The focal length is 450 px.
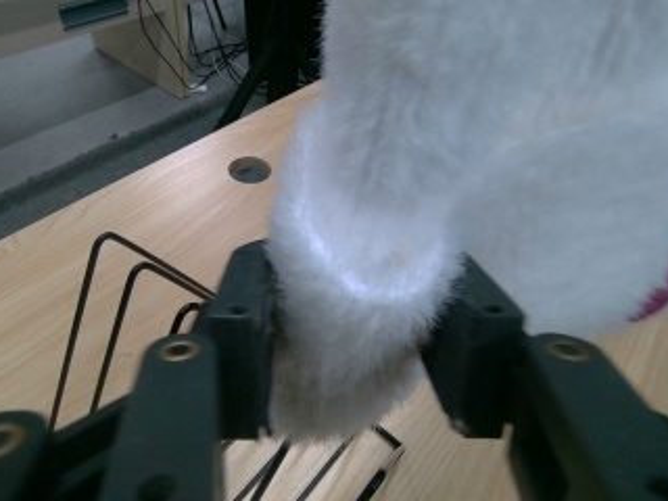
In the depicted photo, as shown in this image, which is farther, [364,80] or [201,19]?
[201,19]

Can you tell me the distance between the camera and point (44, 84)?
5.159 ft

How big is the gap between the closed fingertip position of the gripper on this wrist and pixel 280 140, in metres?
0.48

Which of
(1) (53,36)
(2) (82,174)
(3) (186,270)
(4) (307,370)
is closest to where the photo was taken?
(4) (307,370)

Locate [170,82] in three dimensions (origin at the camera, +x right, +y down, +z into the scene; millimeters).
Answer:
(-603, -617, 1607)

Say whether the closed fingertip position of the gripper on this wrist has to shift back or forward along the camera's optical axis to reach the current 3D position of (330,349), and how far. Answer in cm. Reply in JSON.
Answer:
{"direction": "back", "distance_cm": 2.4}

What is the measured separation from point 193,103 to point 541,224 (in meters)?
1.71

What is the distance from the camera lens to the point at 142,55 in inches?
63.35

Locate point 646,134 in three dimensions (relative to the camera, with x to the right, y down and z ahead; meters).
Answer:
(0.063, -0.024, 0.098)

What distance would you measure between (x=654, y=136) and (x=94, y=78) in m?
1.94

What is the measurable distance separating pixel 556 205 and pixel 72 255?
414mm

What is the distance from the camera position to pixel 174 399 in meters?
0.06

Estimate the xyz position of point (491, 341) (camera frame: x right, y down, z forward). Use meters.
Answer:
(0.025, 0.015, 0.076)

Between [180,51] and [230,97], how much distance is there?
0.24 meters

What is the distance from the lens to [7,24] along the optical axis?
1.06m

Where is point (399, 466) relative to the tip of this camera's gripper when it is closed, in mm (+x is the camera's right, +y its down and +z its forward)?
(45, 145, 208)

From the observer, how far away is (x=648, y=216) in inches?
4.11

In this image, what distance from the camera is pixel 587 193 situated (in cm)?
10.1

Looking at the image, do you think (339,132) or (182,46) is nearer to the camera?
(339,132)

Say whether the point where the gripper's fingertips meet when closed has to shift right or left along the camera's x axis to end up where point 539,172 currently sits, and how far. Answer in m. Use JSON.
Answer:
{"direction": "right", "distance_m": 0.042}

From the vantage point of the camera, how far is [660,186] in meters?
0.10

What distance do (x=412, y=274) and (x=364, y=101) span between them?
33 millimetres

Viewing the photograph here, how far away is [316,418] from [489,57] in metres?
0.08

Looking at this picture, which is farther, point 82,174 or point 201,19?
point 201,19

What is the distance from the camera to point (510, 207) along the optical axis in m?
0.10

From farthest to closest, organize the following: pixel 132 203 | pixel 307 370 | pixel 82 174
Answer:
1. pixel 82 174
2. pixel 132 203
3. pixel 307 370

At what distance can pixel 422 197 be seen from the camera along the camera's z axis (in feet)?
0.29
